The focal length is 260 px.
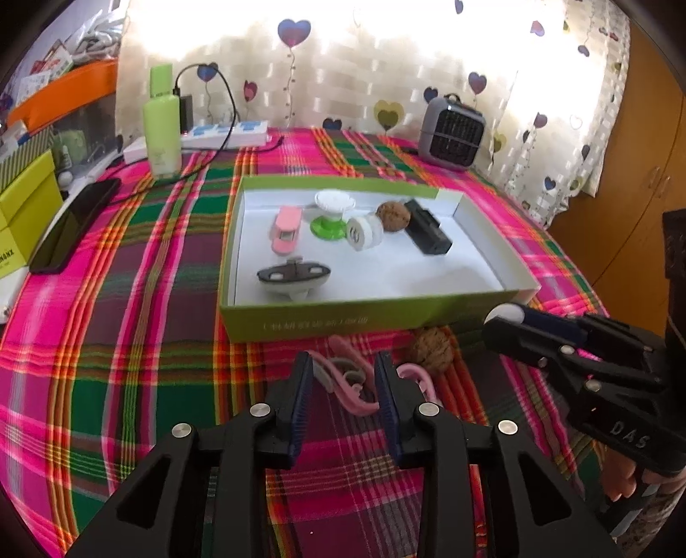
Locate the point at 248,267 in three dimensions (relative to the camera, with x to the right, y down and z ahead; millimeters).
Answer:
(-68, -18, 183)

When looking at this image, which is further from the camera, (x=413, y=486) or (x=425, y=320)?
(x=425, y=320)

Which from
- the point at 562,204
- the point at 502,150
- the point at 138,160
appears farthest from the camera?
the point at 562,204

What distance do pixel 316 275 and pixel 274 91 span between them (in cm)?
46.4

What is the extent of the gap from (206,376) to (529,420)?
215 mm

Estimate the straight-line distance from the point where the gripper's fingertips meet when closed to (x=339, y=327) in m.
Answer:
0.025

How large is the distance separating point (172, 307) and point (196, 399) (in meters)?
0.068

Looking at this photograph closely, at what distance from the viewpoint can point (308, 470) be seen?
108 mm

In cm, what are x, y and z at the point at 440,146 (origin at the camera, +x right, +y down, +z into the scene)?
(17.0, -25.2, 38.5)

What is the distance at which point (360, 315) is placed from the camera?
5.75 inches

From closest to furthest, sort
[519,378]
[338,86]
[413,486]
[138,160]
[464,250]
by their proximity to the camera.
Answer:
[413,486], [519,378], [464,250], [138,160], [338,86]

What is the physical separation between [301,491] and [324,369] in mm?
67

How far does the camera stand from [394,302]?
14.2 cm

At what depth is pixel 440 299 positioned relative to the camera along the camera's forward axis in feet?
0.497

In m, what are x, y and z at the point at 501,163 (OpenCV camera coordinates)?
(0.467, -0.375, 0.605)

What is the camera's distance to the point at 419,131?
20.42 inches

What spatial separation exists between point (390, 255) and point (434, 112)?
319 millimetres

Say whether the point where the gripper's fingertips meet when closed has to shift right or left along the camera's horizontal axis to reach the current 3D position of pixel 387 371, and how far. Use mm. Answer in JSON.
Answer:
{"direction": "right", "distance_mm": 17}

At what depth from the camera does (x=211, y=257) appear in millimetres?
185

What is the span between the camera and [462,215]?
273 millimetres

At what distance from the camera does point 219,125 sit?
1.144 ft

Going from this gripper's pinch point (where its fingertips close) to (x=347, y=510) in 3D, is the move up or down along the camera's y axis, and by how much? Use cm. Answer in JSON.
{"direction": "down", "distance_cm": 7.2}

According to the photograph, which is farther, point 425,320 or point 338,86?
point 338,86

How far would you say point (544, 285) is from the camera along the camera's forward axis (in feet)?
0.801

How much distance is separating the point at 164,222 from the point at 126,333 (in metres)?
0.121

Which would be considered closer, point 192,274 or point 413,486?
point 413,486

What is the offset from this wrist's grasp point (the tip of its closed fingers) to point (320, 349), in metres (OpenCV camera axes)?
(-0.013, -0.001, 0.023)
